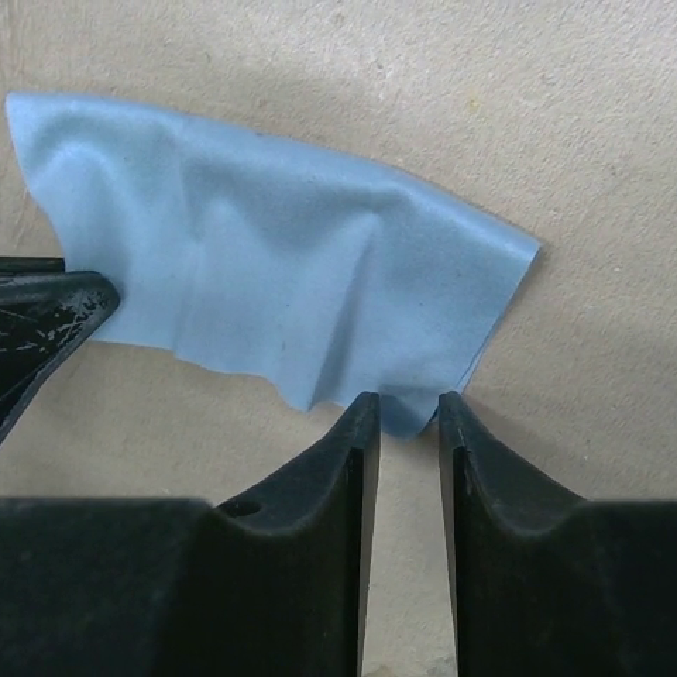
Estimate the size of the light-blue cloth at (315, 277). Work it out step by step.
Actual span ≈ 13.1 cm
Endpoints: (25, 177), (488, 337)
Span in pixels = √((488 − 25)² + (337 − 177)²) = 490 px
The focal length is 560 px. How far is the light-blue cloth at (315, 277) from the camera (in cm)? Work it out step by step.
Depth = focal length × actual span ÷ span in pixels = 560 × 13.1 ÷ 490 = 15.0 cm
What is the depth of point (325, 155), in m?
0.136
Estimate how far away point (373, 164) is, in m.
0.135
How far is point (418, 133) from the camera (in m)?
0.131
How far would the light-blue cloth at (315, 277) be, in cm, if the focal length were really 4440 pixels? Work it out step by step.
Depth = focal length × actual span ÷ span in pixels = 4440 × 13.1 ÷ 490 = 118.7 cm
